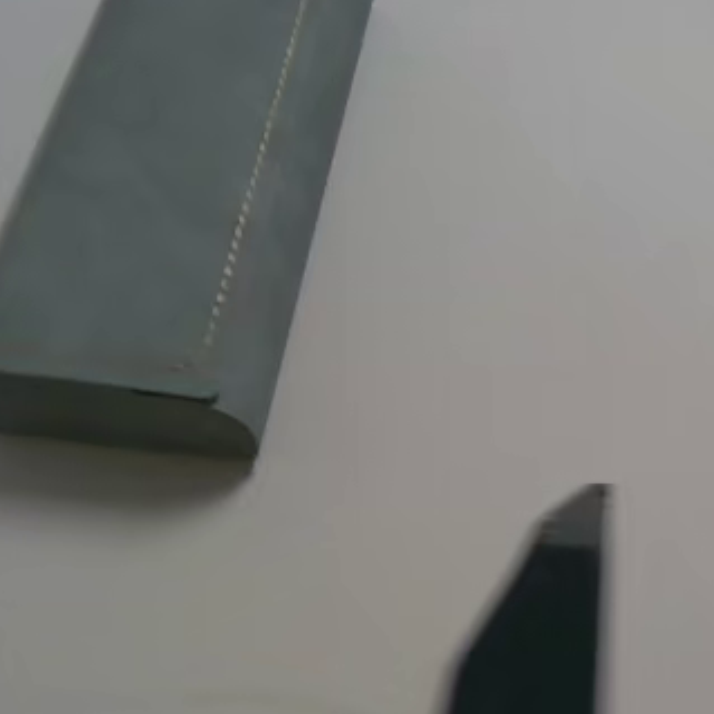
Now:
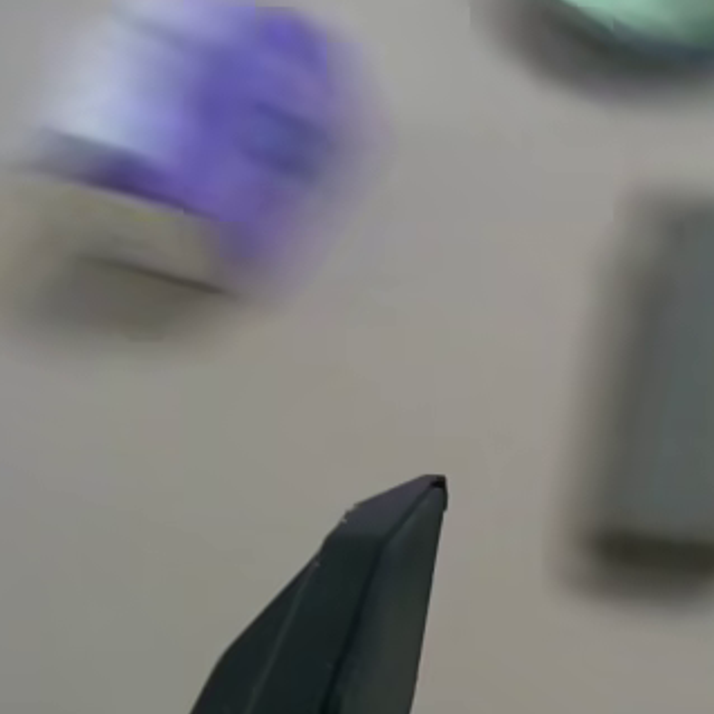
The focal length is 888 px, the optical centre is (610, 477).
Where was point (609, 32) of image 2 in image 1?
out of view
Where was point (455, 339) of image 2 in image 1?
out of view
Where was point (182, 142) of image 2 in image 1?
out of view
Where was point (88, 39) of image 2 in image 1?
out of view
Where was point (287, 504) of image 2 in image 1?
out of view
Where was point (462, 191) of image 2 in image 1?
out of view
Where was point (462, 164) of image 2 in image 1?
out of view
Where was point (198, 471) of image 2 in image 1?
out of view
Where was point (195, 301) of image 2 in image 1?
out of view
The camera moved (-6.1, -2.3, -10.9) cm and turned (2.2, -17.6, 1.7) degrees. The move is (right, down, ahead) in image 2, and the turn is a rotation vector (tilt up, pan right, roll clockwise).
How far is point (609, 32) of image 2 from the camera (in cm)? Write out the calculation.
Match in image 1: out of view, so can't triangulate
Depth ≈ 48.2 cm
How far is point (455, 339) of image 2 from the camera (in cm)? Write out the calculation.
Match in image 1: out of view, so can't triangulate
Depth ≈ 39.6 cm
